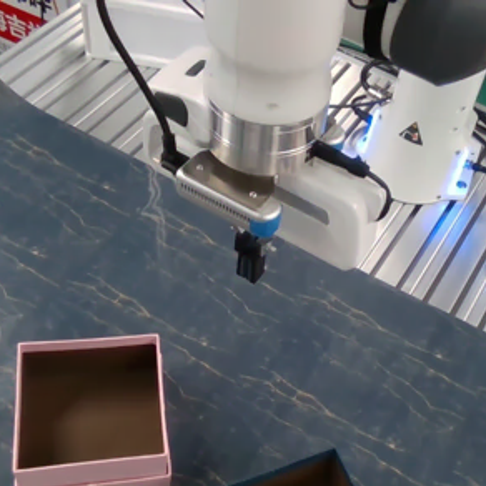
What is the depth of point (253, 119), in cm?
48.9
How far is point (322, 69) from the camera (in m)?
0.473
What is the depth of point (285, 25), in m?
0.430
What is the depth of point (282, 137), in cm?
49.8
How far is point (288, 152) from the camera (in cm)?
51.2
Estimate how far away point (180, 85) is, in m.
0.525
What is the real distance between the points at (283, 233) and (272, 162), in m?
0.084
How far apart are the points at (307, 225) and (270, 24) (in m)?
0.172
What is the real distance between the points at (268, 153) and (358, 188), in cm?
7.0
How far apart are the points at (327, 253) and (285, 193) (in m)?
0.056
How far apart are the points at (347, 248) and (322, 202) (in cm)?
4.2
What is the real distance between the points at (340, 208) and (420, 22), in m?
0.135
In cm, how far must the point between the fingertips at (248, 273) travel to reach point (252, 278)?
1.5
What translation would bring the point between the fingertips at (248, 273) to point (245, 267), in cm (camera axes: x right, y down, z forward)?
-0.2, -0.5, -2.0
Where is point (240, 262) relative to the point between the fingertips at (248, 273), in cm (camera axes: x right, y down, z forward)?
-0.6, -1.0, -2.1
